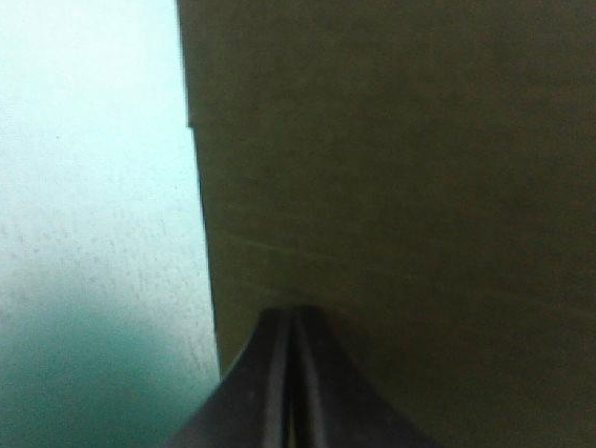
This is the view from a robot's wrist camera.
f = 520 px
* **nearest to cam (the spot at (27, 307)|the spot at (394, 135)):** spot at (394, 135)
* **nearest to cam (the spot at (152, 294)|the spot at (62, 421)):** spot at (62, 421)
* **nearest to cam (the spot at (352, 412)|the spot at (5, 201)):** spot at (352, 412)
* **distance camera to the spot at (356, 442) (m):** 0.07
